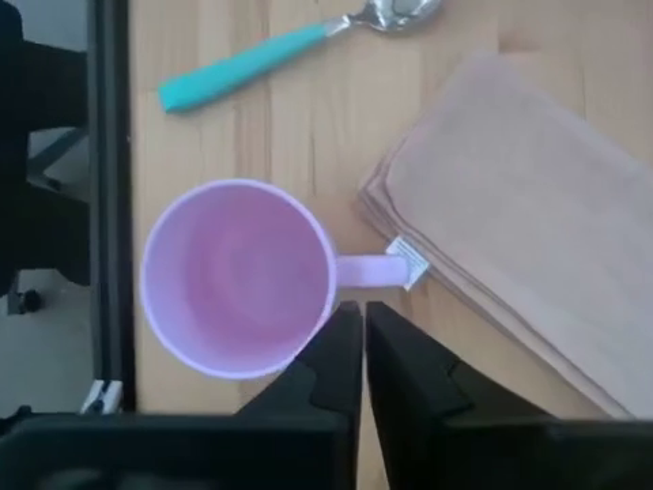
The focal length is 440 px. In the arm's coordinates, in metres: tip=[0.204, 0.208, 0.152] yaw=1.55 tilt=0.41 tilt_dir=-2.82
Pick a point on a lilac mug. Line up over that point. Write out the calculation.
Lilac mug: at (240, 276)
Where the gripper would land: (376, 277)
Error right in the image ≈ -0.087 m
Error up in the image ≈ 0.000 m
Image right, in the arm's axes = (cos(yaw), sin(yaw)) = (cos(1.55), sin(1.55)) = (0.021, 1.000)
Image up, in the arm's axes = (-sin(yaw), cos(yaw)) = (-1.000, 0.021)
Move = error right * image right + error up * image up = -0.087 * (0.021, 1.000) + 0.000 * (-1.000, 0.021) = (-0.002, -0.087) m
Goal = tip + move = (0.204, 0.208) + (-0.002, -0.087) = (0.202, 0.121) m
Length of the move = sqrt((-0.002)^2 + (-0.087)^2) = 0.087 m
Lined up before moving (within 0.02 m)? 0.087 >= 0.02, so no
